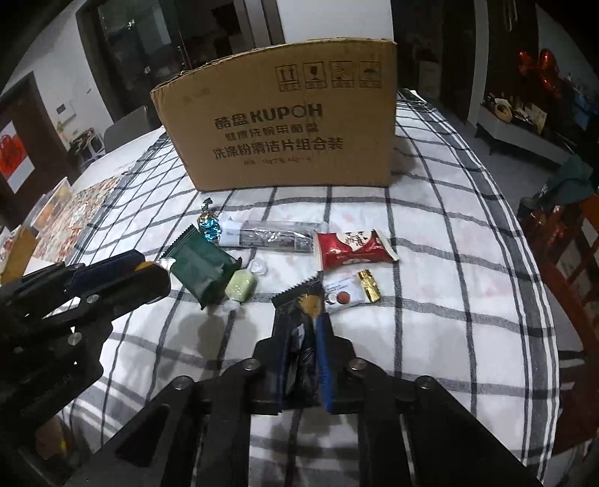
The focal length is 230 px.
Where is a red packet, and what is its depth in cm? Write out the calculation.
Position in the image: (352, 249)
Edges: (320, 252), (383, 243)
Span in pixels = √((383 - 320)² + (252 - 243)²) = 64 px
Physical span ≈ 4.9 cm
Distance = focal length × physical span / span in pixels = 230 × 4.9 / 64 = 17.6 cm
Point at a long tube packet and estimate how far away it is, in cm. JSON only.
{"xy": [270, 236], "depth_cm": 19.3}
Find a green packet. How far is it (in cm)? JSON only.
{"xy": [202, 266], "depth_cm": 19.0}
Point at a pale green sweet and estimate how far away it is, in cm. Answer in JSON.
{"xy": [242, 287], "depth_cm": 17.4}
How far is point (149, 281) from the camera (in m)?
0.10
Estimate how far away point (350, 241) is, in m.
0.17
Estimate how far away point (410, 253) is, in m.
0.18
